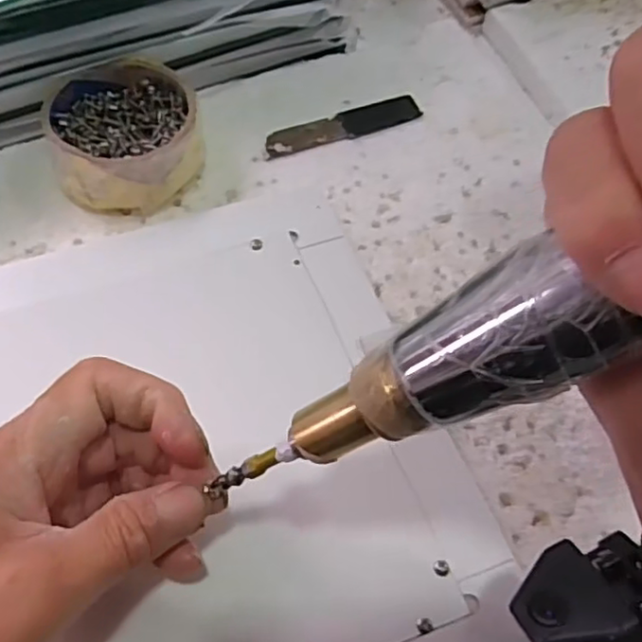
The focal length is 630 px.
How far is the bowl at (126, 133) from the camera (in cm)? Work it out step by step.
Opposite edges: (45, 136), (204, 137)
Actual size across the line of sight ~ 9.0 cm
Size in pixels = sqrt((204 - 45)**2 + (137 - 136)**2) = 159 px
Distance from the camera = focal length * actual size / size in pixels = 630 * 9.0 / 159 = 35.7 cm
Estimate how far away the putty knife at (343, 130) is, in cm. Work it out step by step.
Opposite edges: (265, 149), (417, 105)
Actual size across the line of sight ~ 9.6 cm
Size in pixels = sqrt((417 - 265)**2 + (149 - 105)**2) = 158 px
Distance from the camera = focal length * actual size / size in pixels = 630 * 9.6 / 158 = 38.3 cm
